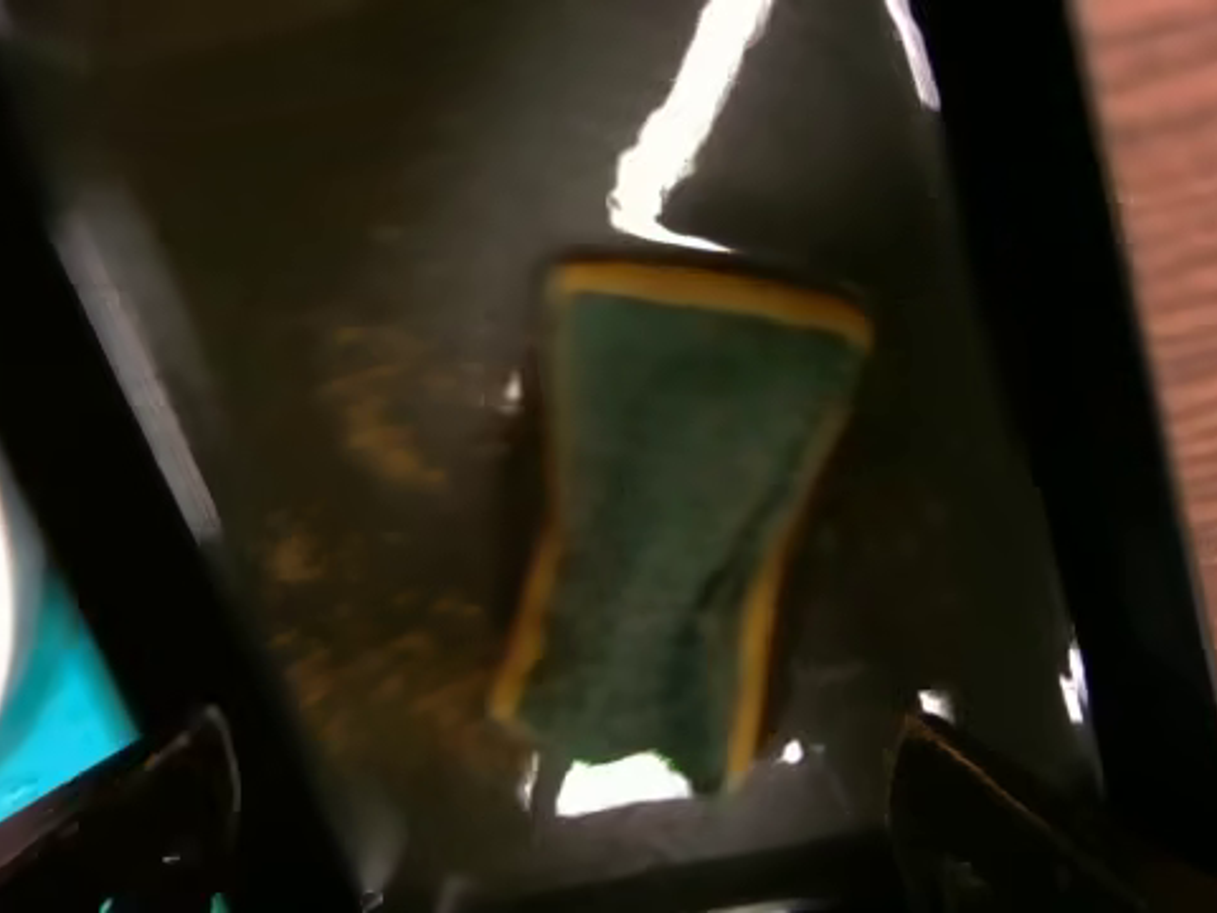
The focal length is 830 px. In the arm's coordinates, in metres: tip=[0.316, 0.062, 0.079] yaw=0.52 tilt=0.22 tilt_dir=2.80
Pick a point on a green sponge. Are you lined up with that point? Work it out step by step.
Green sponge: pixel (673, 518)
Going straight down, the gripper lands at: (605, 561)
Error right in the image ≈ 0.012 m
Error up in the image ≈ 0.009 m
Image right, in the arm's axes = (cos(yaw), sin(yaw)) = (cos(0.52), sin(0.52)) = (0.868, 0.497)
Image up, in the arm's axes = (-sin(yaw), cos(yaw)) = (-0.497, 0.868)
Move = error right × image right + error up × image up = 0.012 × (0.868, 0.497) + 0.009 × (-0.497, 0.868) = (0.006, 0.014) m
New position = tip + move = (0.316, 0.062) + (0.006, 0.014) = (0.322, 0.076) m
Distance to move = √(0.006² + 0.014²) = 0.015 m
Lined up (within 0.02 m)? 0.015 < 0.02, so yes
